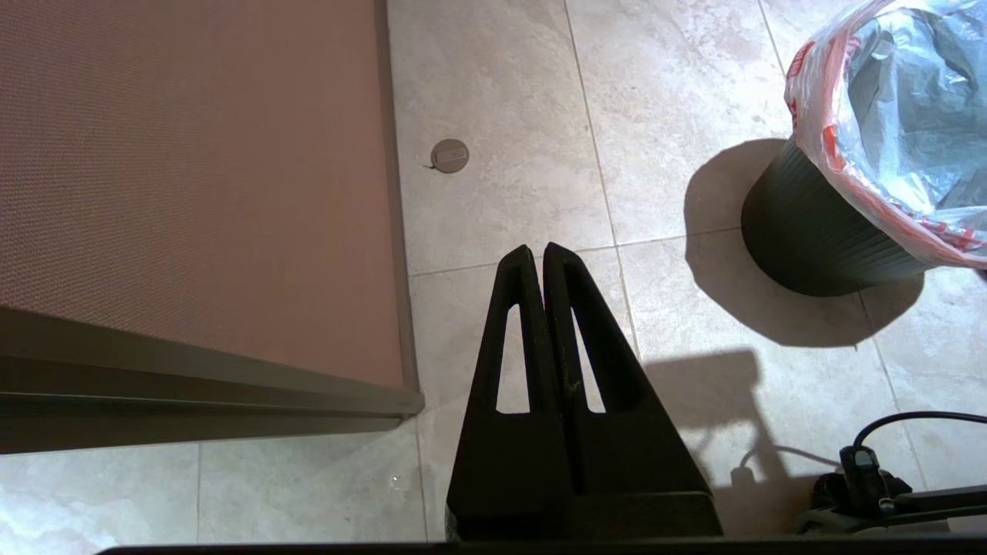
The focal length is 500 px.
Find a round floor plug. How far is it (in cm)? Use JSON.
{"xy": [450, 156], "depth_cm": 78.2}
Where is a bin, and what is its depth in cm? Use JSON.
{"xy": [808, 232], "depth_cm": 55.5}
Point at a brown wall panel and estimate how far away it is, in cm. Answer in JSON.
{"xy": [193, 170], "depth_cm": 24.1}
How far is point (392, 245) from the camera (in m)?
0.658
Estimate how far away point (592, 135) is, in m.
0.779
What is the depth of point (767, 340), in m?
0.663
